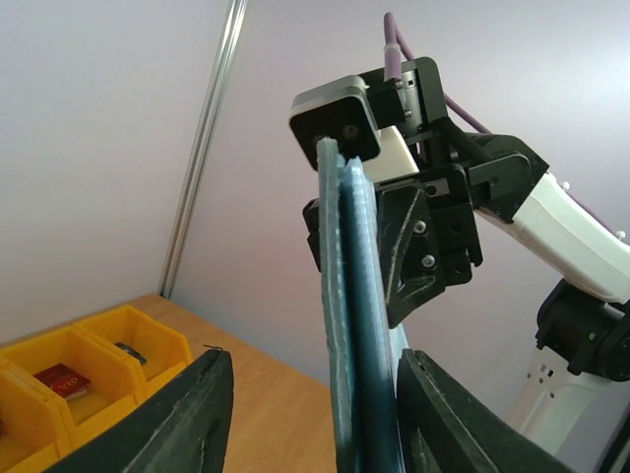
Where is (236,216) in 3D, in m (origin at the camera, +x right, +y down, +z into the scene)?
(-0.178, -0.041, 0.914)

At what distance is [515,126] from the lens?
69.4 cm

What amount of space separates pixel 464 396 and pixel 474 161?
10.23 inches

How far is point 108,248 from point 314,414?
52.9 cm

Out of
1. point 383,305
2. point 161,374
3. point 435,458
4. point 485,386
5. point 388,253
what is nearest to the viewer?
point 435,458

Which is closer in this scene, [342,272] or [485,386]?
[342,272]

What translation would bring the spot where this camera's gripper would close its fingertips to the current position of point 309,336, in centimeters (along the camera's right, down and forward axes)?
(-0.6, 20.0, 78.1)

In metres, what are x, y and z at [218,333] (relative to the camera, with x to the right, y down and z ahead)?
(-0.216, 0.230, 0.885)

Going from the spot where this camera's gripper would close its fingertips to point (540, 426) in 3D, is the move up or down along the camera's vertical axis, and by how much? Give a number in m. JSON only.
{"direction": "down", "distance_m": 0.180}

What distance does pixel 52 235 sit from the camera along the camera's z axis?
0.662m

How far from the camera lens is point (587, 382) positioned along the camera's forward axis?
40.1 centimetres

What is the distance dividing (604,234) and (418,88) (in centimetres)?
22.8

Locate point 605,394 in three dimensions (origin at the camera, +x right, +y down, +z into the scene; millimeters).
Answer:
(531, 291, 690)

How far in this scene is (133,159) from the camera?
2.492 ft

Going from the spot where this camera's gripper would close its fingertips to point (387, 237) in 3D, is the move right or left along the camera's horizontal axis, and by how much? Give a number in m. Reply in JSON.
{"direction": "right", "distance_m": 0.036}

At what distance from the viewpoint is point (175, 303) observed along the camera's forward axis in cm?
100.0

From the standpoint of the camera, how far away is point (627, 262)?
1.186ft

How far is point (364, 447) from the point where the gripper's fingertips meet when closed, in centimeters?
2.0

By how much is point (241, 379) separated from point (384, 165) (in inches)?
25.54

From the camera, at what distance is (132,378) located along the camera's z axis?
57.5 centimetres

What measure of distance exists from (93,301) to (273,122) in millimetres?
542

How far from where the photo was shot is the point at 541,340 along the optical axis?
44.3 centimetres

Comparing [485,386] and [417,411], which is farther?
[485,386]

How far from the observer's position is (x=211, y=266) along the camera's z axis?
95.2cm

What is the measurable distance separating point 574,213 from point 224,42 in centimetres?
78.2

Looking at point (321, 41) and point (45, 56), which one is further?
point (321, 41)

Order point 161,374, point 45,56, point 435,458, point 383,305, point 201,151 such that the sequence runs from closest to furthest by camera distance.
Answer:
point 435,458, point 383,305, point 45,56, point 161,374, point 201,151
